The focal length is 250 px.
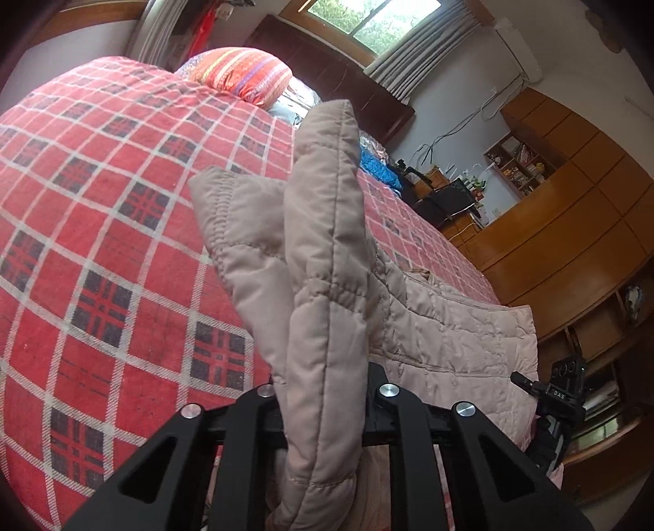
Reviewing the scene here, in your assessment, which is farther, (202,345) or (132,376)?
(202,345)

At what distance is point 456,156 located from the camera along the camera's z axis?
2640 mm

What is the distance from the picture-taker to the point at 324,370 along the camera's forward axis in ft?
0.23

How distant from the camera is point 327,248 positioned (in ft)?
0.27

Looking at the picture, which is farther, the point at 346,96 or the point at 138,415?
the point at 346,96

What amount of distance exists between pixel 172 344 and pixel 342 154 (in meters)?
0.16

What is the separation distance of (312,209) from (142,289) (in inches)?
5.70

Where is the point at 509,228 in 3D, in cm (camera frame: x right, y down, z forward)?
(160.4, -43.4, 174.1)

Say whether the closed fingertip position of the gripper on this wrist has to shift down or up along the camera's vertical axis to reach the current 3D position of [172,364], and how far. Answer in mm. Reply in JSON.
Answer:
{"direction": "down", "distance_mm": 24}

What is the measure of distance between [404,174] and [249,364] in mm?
2712

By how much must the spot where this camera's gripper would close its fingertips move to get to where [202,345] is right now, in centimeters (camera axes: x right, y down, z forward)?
(-8.9, 1.4, 3.1)

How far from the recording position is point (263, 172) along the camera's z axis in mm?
308

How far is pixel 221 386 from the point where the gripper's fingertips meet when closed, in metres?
0.09

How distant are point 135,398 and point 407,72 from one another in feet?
9.45

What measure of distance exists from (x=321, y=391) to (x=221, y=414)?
0.04 m

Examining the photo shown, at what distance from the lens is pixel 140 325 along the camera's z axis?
0.14 metres

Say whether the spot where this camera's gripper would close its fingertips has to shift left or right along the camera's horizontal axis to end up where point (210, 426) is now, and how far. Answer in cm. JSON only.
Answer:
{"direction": "left", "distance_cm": 3.8}

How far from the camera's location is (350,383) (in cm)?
7.3

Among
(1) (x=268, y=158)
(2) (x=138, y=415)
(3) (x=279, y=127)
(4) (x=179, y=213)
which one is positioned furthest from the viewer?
(3) (x=279, y=127)

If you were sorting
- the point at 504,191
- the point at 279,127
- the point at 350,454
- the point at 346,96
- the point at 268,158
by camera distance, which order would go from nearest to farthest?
the point at 350,454, the point at 268,158, the point at 279,127, the point at 346,96, the point at 504,191

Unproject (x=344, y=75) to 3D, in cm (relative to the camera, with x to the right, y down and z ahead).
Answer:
(18.4, -198.3, 185.9)

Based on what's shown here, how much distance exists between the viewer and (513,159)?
2.19 meters

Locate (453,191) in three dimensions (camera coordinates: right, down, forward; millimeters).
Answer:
(1338, -913, 2290)

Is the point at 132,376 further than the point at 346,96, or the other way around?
the point at 346,96

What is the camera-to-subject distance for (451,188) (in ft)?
7.61

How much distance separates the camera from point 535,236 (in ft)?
4.91

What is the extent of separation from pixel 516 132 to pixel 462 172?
1.04m
